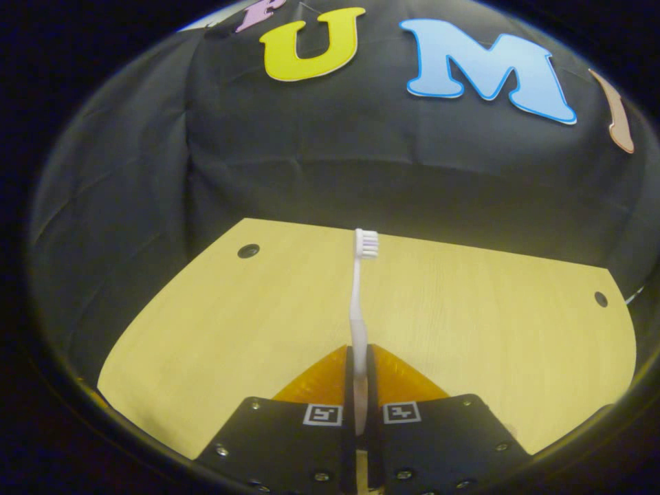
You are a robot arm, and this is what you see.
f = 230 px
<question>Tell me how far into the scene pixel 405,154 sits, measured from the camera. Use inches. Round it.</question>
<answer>I'd say 16 in.</answer>
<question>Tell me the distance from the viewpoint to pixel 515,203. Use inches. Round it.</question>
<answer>Roughly 14 in.</answer>
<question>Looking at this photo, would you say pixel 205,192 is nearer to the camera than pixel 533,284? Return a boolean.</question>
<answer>false</answer>
